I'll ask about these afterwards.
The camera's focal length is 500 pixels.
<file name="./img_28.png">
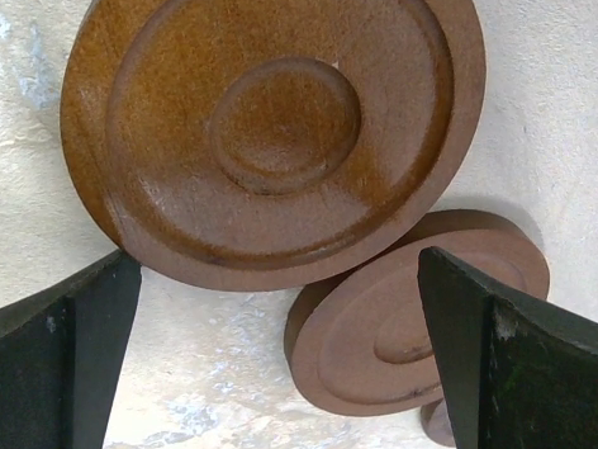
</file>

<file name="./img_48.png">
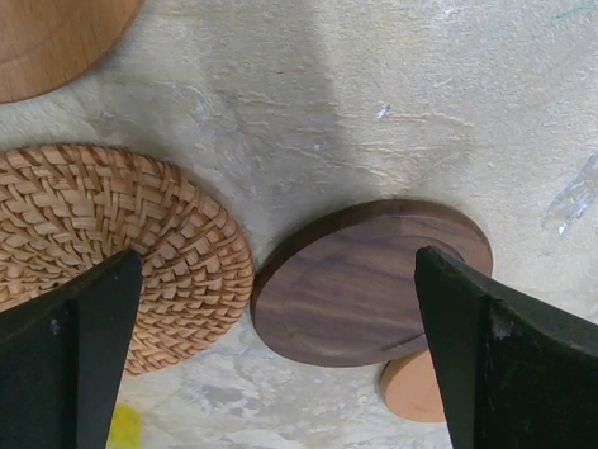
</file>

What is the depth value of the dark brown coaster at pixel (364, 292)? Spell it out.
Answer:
eighteen centimetres
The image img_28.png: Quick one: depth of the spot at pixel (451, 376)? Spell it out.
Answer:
twelve centimetres
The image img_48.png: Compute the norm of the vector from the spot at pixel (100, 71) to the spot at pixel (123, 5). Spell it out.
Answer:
two centimetres
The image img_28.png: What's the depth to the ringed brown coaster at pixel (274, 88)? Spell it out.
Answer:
twelve centimetres
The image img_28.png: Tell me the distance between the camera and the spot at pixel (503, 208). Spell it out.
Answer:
eighteen centimetres
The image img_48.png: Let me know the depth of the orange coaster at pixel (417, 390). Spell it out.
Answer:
twenty-four centimetres
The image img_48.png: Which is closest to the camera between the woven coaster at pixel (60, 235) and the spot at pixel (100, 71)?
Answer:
the spot at pixel (100, 71)
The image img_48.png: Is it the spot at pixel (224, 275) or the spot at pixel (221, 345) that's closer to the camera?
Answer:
the spot at pixel (224, 275)
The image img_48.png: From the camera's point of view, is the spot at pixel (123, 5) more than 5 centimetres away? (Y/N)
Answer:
Y
